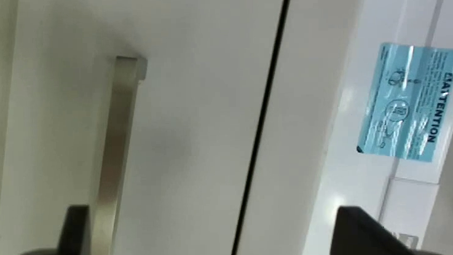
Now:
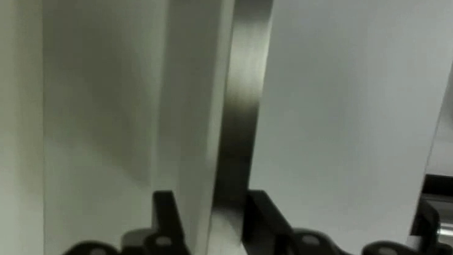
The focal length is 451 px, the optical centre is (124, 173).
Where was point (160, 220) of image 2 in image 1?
on the gripper
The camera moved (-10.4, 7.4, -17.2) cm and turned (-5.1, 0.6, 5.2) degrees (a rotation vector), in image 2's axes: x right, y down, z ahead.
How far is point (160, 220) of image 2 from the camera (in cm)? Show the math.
Match in image 1: it moves with the camera, so can't triangulate
Depth by eye ~ 14.3 cm
